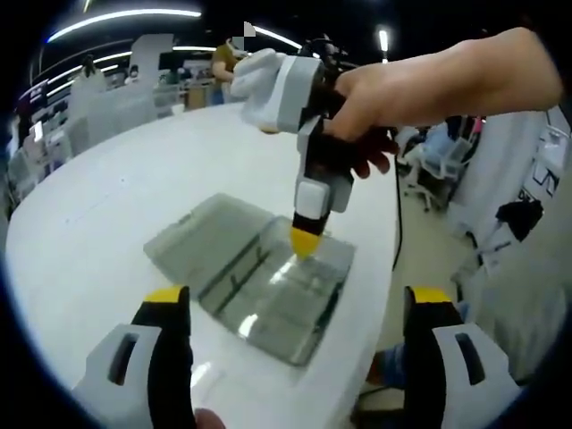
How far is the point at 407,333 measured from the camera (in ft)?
0.214

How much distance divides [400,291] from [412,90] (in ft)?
4.601

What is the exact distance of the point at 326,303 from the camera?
8.56 inches

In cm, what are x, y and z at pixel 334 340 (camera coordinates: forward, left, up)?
(17.9, -4.7, -15.4)

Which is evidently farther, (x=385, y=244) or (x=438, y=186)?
(x=438, y=186)

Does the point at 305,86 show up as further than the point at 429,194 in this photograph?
No

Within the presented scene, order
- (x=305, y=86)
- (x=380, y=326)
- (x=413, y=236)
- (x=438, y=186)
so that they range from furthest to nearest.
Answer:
1. (x=438, y=186)
2. (x=413, y=236)
3. (x=380, y=326)
4. (x=305, y=86)

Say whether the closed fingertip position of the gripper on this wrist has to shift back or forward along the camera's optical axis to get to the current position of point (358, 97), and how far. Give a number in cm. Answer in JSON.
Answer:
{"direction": "back", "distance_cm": 1.8}

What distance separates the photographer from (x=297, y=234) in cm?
17.3

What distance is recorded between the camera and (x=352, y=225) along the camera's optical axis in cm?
34.8

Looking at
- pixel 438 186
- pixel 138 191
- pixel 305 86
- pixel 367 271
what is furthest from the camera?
pixel 438 186

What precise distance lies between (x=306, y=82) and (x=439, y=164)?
8.276 feet

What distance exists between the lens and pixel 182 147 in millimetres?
509

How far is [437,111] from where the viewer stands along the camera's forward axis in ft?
0.301

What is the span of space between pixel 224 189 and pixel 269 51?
298 millimetres

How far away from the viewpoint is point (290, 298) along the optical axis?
21.8 centimetres

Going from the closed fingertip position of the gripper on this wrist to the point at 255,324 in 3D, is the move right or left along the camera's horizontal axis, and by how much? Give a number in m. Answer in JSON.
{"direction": "left", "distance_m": 0.042}

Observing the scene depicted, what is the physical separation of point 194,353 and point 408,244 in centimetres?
181.9

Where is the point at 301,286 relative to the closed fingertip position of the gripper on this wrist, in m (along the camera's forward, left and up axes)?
(0.108, -0.012, -0.052)

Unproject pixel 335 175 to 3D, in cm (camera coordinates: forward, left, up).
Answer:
(13.4, -3.0, 2.3)

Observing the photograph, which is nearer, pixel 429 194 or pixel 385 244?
pixel 385 244

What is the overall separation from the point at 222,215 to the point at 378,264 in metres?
0.267

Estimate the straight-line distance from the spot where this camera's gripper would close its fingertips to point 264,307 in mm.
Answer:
108

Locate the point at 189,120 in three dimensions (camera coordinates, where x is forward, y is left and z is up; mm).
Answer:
(778, 531, 442)

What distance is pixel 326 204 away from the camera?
0.142 metres

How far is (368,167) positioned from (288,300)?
0.584ft

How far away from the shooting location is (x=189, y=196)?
0.335 meters
